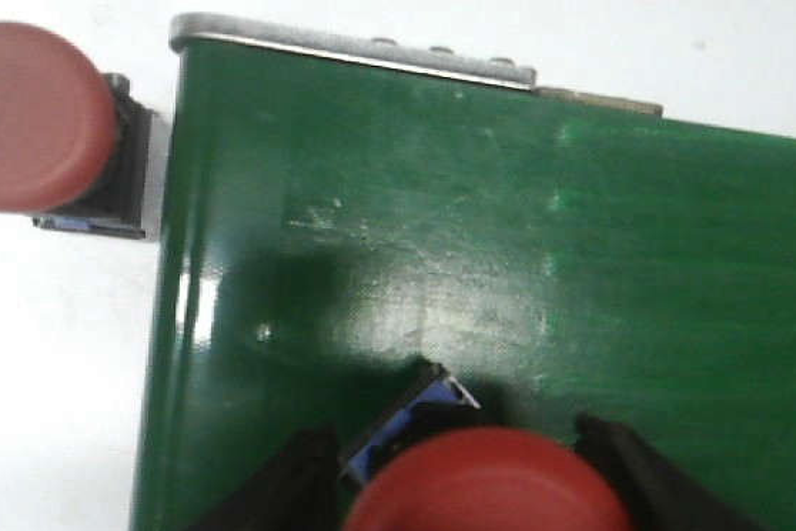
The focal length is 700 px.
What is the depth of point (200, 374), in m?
0.151
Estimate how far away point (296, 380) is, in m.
0.155
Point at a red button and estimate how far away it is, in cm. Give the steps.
Position in the image: (53, 99)
Edge pixels: (54, 34), (54, 206)
Apparent size = 206 − 34 = 172 px
Actual size ≈ 3.4 cm
Depth = focal length × actual size ÷ apparent size = 700 × 3.4 ÷ 172 = 13.8 cm
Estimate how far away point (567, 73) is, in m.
0.234
